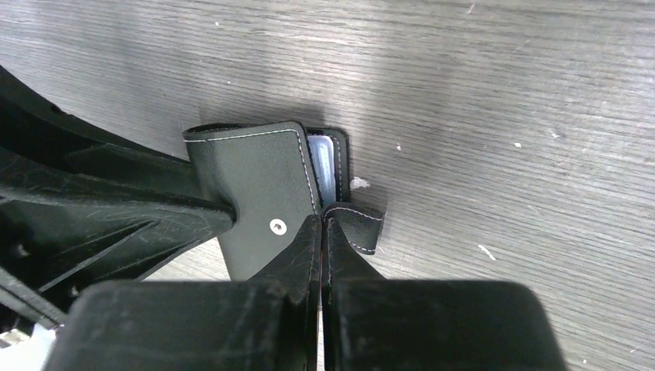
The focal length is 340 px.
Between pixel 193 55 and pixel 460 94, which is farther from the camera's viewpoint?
pixel 193 55

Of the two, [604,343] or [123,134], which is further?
[123,134]

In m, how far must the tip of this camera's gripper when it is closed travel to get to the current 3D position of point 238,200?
0.047

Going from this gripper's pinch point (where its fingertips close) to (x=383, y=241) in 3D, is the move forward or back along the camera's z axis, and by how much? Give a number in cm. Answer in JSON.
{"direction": "forward", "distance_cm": 1.8}

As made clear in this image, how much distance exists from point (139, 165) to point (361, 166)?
0.353 feet

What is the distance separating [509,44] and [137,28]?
172mm

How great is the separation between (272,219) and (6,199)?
98mm

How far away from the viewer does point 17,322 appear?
0.129 m

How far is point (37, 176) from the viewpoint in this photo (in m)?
0.115

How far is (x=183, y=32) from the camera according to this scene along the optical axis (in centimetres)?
16.0

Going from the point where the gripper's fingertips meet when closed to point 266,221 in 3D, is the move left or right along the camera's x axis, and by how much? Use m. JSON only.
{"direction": "left", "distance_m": 0.029}

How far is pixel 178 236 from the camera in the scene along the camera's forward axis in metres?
0.160

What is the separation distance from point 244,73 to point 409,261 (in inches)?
4.78

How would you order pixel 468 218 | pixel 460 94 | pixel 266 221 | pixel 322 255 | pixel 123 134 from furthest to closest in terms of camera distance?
pixel 123 134 → pixel 266 221 → pixel 468 218 → pixel 460 94 → pixel 322 255

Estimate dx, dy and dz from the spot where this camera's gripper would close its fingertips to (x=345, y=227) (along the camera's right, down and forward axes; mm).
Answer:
(10, 2, 2)

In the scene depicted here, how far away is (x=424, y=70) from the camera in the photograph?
12.5 centimetres

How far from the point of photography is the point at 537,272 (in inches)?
5.64

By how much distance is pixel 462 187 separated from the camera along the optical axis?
140 mm

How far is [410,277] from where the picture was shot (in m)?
0.171

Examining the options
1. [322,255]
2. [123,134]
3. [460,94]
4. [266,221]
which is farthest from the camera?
[123,134]

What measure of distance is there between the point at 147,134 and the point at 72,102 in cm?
6.4

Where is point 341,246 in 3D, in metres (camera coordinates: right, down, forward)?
(0.004, 0.019, 0.106)

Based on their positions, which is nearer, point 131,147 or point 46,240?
point 46,240

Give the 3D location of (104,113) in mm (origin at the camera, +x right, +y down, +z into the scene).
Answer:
(-141, -46, 208)

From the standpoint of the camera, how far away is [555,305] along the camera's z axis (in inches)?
5.79

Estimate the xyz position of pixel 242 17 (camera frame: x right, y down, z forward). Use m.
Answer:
(-0.038, -0.074, 0.144)

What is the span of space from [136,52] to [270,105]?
0.275ft
